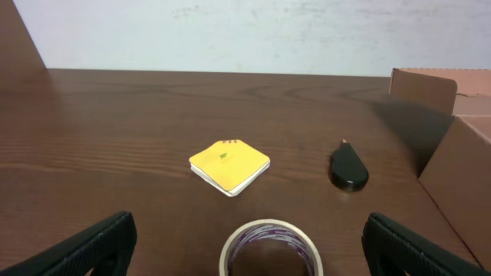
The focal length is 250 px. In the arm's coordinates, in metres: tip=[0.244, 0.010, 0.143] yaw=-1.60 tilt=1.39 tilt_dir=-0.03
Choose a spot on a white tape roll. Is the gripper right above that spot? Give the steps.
White tape roll: at (270, 247)
Spot straight below the gripper: below the picture
Error right in the picture: about 0.028 m
Error up in the picture: about 0.082 m
Picture right, in the arm's axes = (cos(yaw), sin(yaw)) = (cos(-1.60), sin(-1.60)) = (-0.029, -1.000)
Picture up, in the arm's axes = (-sin(yaw), cos(yaw)) = (1.000, -0.029)
Move = error right * picture right + error up * picture up = 0.028 * (-0.029, -1.000) + 0.082 * (1.000, -0.029) = (0.081, -0.030) m
New position = tip + move = (0.244, 0.010) + (0.081, -0.030) = (0.325, -0.020) m
Length of the move = sqrt(0.081^2 + (-0.030)^2) = 0.086 m
Lined up (within 0.02 m)? 0.086 >= 0.02, so no
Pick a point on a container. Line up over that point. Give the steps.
Container: at (453, 154)
Spot straight below the gripper: below the picture
Error right in the picture: about 0.232 m
Error up in the picture: about 0.154 m
Picture right, in the arm's axes = (cos(yaw), sin(yaw)) = (cos(-1.60), sin(-1.60)) = (-0.029, -1.000)
Picture up, in the arm's axes = (-sin(yaw), cos(yaw)) = (1.000, -0.029)
Move = error right * picture right + error up * picture up = 0.232 * (-0.029, -1.000) + 0.154 * (1.000, -0.029) = (0.147, -0.236) m
New position = tip + move = (0.244, 0.010) + (0.147, -0.236) = (0.391, -0.226) m
Length of the move = sqrt(0.147^2 + (-0.236)^2) = 0.278 m
Already lined up (within 0.02 m)? 0.278 >= 0.02, so no
